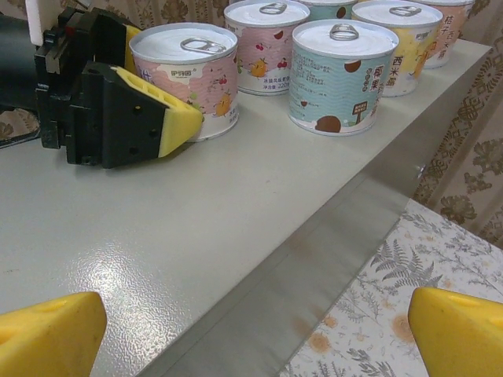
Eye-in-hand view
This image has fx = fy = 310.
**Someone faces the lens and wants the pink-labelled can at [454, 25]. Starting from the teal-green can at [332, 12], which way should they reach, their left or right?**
Left.

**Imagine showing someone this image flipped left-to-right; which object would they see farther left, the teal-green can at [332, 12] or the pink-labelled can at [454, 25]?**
The pink-labelled can.

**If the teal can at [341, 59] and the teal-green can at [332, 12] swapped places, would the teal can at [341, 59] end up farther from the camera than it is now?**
Yes.

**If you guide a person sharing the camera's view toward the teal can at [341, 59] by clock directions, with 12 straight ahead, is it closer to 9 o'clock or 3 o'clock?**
3 o'clock.

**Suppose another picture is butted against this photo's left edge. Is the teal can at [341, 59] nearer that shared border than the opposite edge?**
No.

